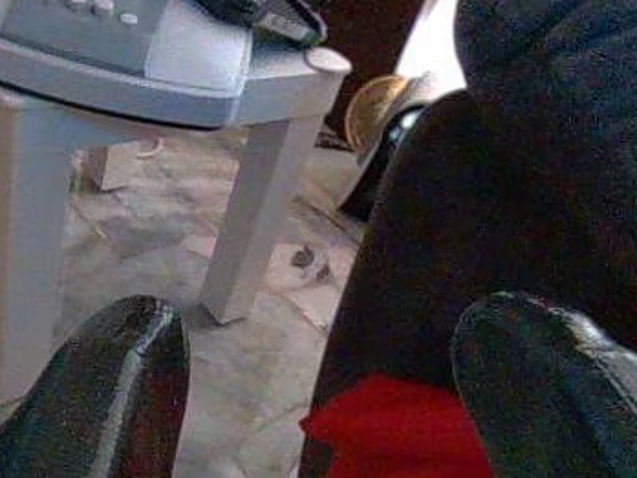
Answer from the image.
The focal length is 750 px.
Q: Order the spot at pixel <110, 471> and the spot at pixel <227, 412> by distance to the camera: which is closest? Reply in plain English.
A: Pretty sure it's the spot at pixel <110, 471>.
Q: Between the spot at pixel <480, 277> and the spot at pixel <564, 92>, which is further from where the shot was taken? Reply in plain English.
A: The spot at pixel <480, 277> sits farther back.
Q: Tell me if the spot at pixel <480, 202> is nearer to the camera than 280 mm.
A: No
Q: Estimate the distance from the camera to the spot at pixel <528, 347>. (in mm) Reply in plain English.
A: Depth: 84 mm.
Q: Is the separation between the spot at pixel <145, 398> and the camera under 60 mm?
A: No
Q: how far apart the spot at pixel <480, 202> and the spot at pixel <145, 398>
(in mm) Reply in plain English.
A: I get 317 mm.
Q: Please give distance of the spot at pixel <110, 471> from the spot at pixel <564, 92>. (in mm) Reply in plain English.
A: roughly 291 mm
